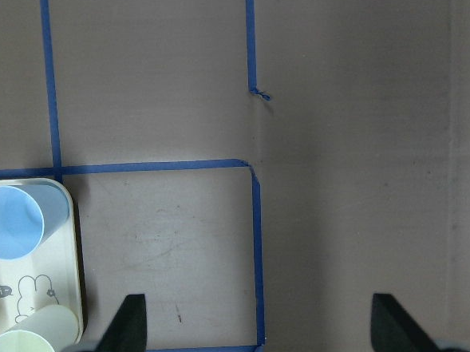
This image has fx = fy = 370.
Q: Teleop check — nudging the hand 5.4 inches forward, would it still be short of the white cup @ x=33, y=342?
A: yes
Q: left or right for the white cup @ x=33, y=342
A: left
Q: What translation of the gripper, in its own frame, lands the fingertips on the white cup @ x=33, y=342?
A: left 10.4 inches; down 7.6 inches; forward 11.0 inches
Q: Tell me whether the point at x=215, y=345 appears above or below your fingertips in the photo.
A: below
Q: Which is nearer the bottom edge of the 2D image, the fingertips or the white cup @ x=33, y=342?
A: the white cup @ x=33, y=342
